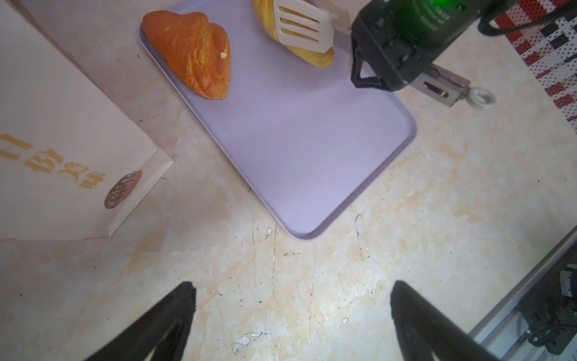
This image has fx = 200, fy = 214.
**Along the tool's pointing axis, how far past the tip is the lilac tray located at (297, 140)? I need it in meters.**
about 0.226 meters

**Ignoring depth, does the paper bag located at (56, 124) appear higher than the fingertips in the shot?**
yes

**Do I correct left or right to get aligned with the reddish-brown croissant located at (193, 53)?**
left

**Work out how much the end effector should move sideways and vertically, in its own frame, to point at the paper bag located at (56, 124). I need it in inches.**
5.8 inches left and 2.3 inches up

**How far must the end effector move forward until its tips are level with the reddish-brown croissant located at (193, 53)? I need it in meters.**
about 0.236 meters

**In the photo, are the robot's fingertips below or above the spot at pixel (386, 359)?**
above

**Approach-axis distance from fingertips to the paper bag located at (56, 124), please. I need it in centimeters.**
about 6.8 centimeters

